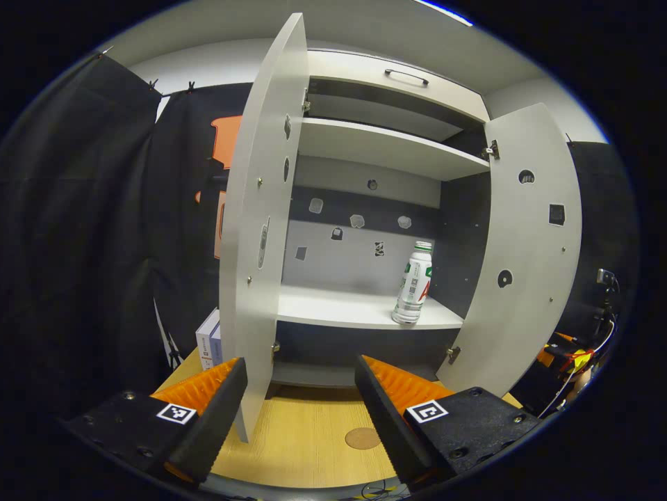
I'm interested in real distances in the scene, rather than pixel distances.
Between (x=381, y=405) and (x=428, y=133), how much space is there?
2.637 ft

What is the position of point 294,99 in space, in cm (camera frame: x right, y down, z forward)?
(-4.8, -25.8, 25.9)

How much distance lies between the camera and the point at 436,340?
1.807 ft

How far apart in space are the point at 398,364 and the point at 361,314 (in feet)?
0.803

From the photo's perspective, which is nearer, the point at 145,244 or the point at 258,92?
the point at 258,92

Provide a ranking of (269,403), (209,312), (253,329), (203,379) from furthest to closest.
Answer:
(209,312), (269,403), (253,329), (203,379)

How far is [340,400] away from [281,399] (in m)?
0.168

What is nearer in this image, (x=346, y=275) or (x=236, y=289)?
(x=236, y=289)

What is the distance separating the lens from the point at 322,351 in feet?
1.870

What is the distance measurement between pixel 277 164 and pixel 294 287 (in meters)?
0.453

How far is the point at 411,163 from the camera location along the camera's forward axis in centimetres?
57.1

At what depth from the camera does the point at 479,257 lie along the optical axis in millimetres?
477

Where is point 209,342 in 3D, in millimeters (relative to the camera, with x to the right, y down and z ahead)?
(-273, 237, 404)

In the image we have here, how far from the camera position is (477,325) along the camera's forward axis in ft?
1.350

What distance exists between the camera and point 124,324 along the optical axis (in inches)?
21.12

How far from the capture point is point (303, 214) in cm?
66.6

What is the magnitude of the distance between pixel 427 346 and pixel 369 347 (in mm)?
184

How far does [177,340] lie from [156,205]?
0.750 m

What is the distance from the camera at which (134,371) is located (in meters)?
0.524

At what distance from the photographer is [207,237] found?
0.784 meters

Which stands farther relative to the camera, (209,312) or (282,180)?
(209,312)

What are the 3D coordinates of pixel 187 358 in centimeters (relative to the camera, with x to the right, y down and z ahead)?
(-48.0, 42.0, 55.1)

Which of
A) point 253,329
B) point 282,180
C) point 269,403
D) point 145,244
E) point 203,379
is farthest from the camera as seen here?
point 145,244
